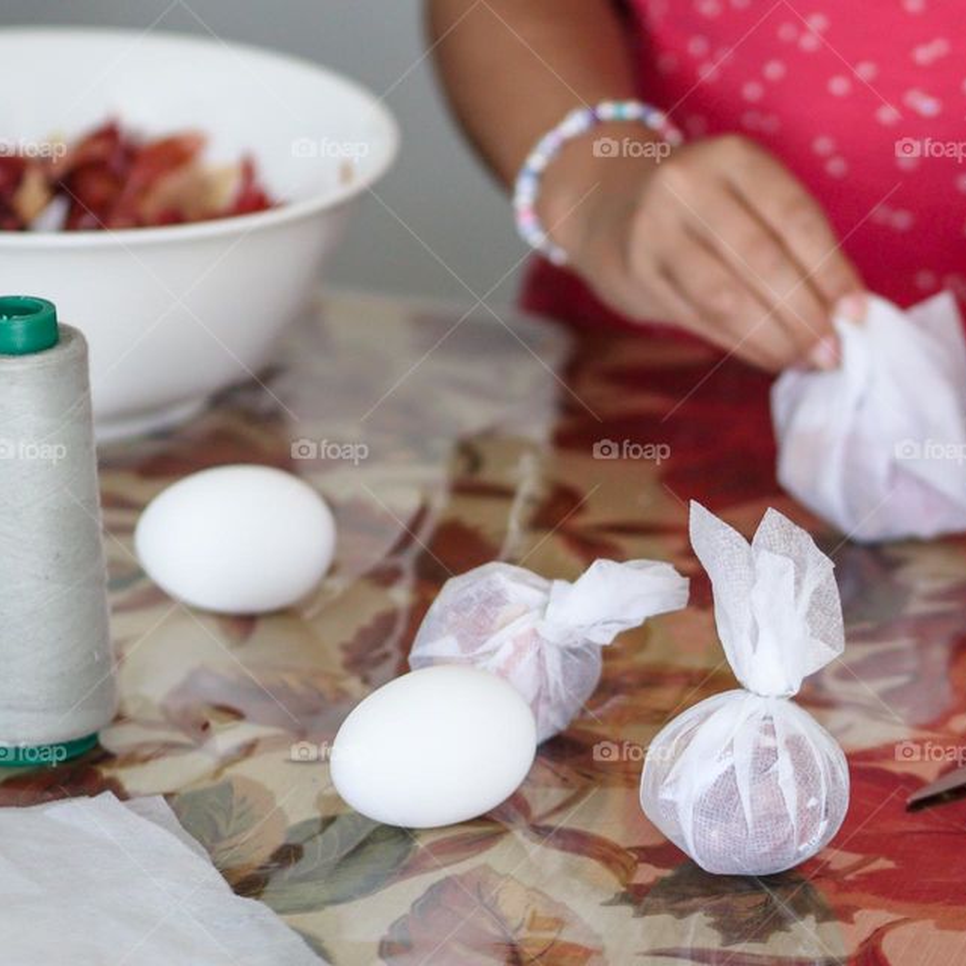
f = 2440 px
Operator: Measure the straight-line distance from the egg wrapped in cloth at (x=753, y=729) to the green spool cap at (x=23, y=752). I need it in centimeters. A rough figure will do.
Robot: I'd say 20cm.
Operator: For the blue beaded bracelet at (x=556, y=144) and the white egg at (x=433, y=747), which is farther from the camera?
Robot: The more distant is the blue beaded bracelet.
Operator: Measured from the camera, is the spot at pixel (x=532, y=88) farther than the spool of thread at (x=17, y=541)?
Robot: yes
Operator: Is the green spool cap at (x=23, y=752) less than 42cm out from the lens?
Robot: no
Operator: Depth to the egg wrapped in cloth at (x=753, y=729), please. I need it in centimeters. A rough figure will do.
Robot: That's 64cm.
